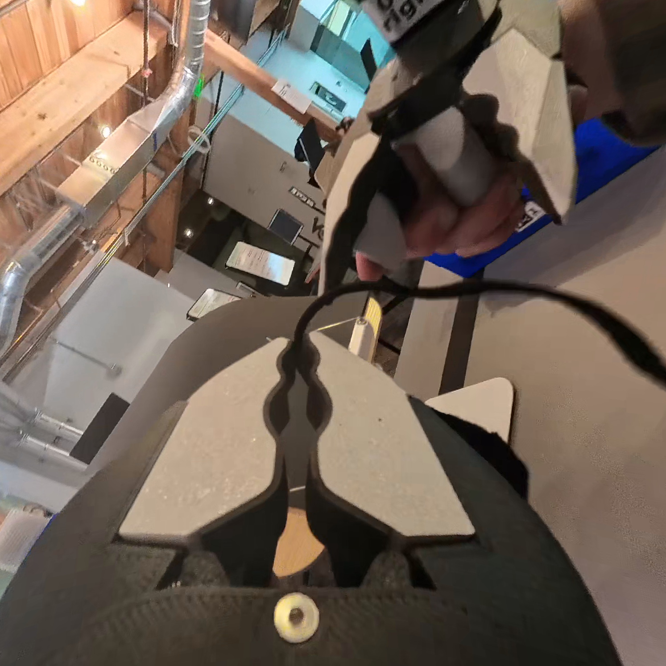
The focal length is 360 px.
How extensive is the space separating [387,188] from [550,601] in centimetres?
20.2

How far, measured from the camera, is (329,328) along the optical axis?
446mm

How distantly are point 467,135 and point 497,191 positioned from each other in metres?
0.036

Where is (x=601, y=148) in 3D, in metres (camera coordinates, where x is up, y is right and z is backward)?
(0.192, 0.283, -0.442)

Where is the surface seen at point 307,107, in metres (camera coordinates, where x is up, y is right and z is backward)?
(2.531, -0.345, -4.402)

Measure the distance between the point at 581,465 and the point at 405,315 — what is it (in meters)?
2.445

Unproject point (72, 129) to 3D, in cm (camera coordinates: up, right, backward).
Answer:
(173.5, -227.9, -308.9)

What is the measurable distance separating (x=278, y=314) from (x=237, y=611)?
46.2 cm

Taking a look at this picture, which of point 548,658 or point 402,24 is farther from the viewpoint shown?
point 402,24

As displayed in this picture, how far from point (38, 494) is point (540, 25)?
416.1cm

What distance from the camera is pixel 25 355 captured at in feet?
11.460

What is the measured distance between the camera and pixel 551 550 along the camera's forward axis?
6.1 centimetres

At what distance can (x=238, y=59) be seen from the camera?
13.866 feet

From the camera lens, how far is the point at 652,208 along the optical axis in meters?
0.396

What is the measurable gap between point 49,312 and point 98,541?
472.0cm

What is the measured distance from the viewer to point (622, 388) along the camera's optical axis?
317mm

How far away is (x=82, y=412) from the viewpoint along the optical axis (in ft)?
12.224

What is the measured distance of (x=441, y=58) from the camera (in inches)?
7.59

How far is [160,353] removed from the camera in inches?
171.58

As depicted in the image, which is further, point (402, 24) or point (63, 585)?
point (402, 24)
